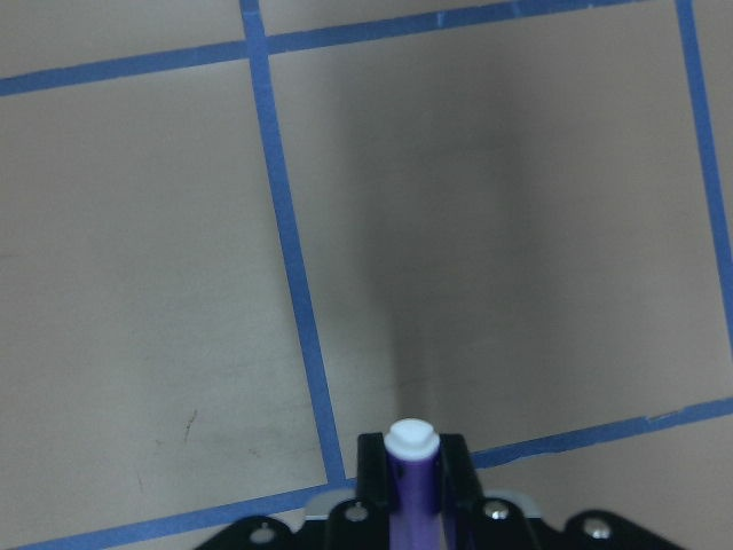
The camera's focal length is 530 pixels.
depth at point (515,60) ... 294 millimeters
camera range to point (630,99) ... 299 millimeters
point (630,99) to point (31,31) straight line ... 325 millimeters
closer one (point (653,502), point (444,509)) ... point (444,509)
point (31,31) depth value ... 274 millimeters
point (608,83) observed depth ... 298 millimeters
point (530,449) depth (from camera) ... 296 millimeters
